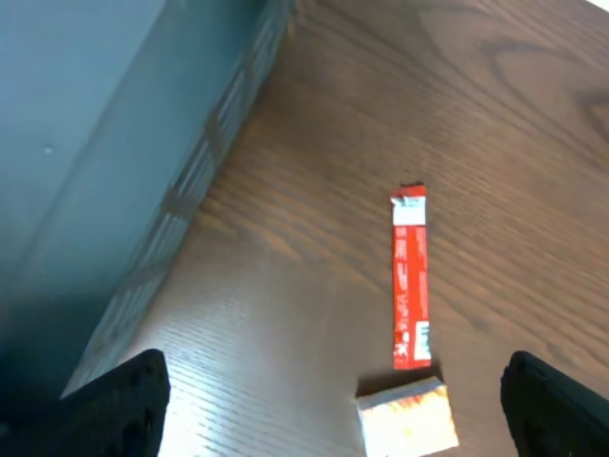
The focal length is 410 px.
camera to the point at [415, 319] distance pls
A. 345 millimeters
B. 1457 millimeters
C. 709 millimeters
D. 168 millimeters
A
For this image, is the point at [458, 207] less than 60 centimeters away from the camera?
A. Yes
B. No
A
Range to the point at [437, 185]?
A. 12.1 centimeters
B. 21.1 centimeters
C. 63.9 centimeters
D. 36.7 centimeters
D
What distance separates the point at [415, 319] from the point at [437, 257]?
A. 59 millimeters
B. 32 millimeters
A
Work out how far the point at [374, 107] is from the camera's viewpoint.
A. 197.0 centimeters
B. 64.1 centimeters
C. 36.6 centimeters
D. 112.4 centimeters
C
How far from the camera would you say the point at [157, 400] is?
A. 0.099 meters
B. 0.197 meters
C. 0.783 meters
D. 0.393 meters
A
